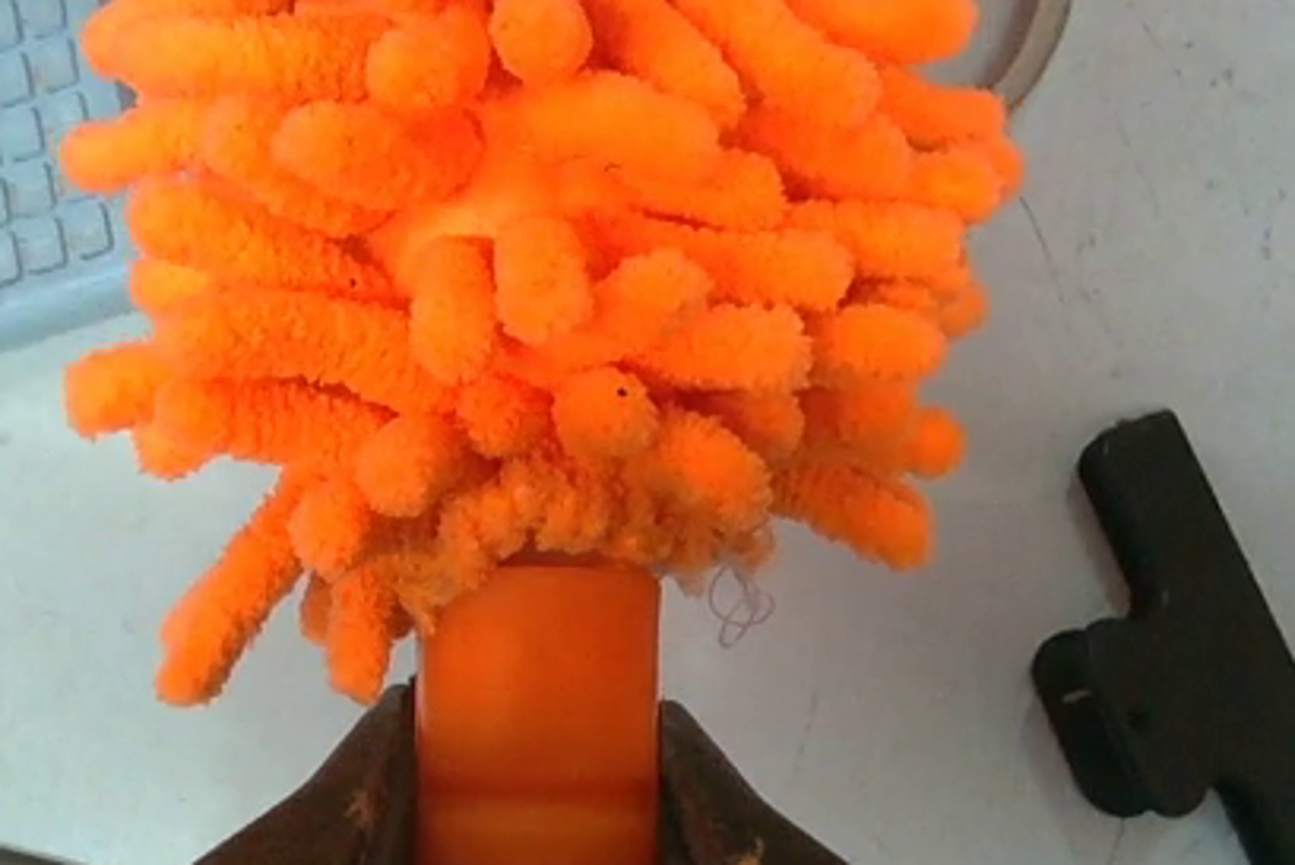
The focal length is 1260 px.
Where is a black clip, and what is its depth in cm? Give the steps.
Location: (1176, 704)
Edge pixels: (1067, 761), (1290, 655)
Apparent span = sqrt((1290 - 1067)**2 + (761 - 655)**2) = 247 px
Actual span ~ 4.4 cm
Distance from the camera = focal length * actual span / apparent span = 1260 * 4.4 / 247 = 22.4 cm
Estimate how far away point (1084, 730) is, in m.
0.235
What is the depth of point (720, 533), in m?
0.121
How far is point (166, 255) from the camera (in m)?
0.111
